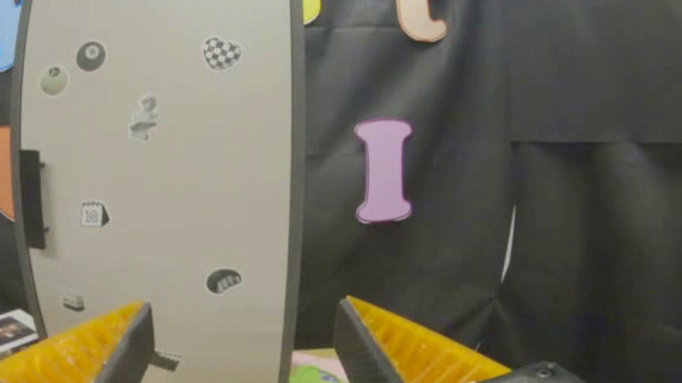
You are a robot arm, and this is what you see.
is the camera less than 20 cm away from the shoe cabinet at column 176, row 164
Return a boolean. false
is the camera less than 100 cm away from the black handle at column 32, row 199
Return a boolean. true
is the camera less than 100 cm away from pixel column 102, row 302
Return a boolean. true
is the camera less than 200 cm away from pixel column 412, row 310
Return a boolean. true
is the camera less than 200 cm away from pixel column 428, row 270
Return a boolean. true
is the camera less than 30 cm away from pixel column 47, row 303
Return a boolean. false
